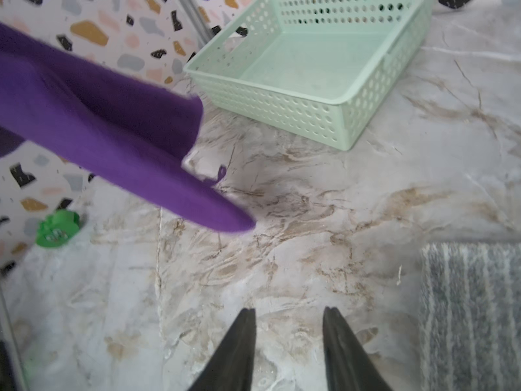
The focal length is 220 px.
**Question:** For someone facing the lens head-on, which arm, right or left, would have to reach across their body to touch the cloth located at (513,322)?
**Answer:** right

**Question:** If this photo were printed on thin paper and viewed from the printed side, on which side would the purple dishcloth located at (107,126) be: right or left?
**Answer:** left

